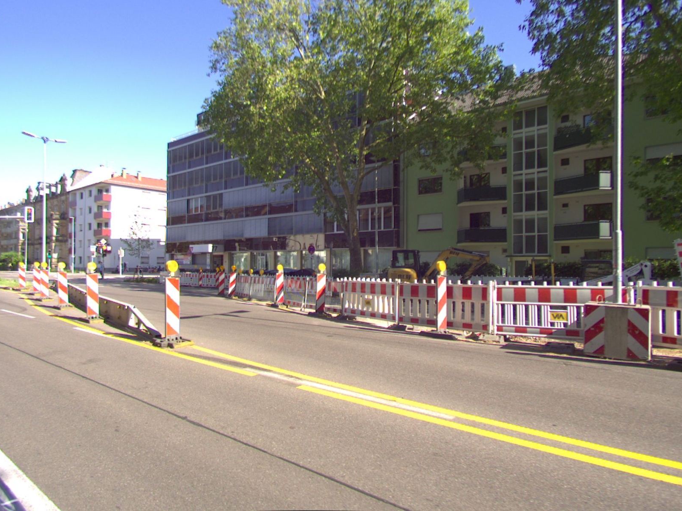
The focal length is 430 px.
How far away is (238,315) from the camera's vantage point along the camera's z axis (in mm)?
11998

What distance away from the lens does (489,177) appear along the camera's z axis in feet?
102

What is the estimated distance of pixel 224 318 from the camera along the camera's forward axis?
1111cm

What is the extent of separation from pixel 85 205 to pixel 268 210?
1807 inches

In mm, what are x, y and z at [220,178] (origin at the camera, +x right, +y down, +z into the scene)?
(-14676, -9073, 50691)

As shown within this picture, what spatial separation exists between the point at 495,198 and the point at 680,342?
2398cm

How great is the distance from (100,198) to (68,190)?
544 inches

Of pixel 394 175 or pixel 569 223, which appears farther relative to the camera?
pixel 394 175

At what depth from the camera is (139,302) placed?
15.6 m

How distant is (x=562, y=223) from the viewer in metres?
28.3

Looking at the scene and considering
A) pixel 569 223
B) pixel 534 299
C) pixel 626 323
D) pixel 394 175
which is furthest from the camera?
pixel 394 175

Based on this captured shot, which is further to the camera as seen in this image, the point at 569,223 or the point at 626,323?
the point at 569,223

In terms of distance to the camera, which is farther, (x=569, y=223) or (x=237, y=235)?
(x=237, y=235)

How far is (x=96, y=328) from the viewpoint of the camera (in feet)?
33.5

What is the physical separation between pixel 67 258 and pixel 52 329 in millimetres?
77765

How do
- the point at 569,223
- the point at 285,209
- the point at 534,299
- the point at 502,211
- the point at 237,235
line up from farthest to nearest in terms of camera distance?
1. the point at 237,235
2. the point at 285,209
3. the point at 502,211
4. the point at 569,223
5. the point at 534,299

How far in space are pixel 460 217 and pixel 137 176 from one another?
205 ft

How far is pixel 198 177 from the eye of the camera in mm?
49527

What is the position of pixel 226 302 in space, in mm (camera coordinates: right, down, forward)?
(-4719, 1892, 17271)

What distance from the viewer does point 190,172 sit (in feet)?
165

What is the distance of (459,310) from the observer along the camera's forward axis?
15.8 metres

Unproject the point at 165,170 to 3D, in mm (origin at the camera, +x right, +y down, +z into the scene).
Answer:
(-22741, -10656, 53648)

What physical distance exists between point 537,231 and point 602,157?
740 cm
